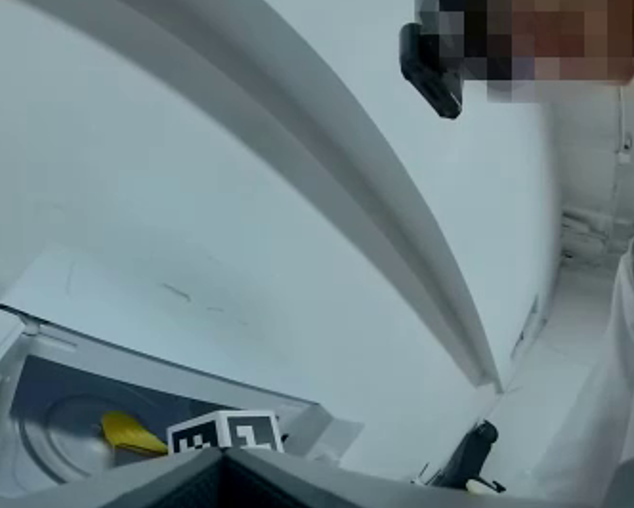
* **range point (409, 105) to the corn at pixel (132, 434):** 86.2 centimeters
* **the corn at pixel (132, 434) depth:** 26.8 centimeters
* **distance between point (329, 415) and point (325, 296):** 53.2 centimeters
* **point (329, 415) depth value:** 33.1 centimeters
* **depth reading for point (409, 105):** 70.7 centimeters
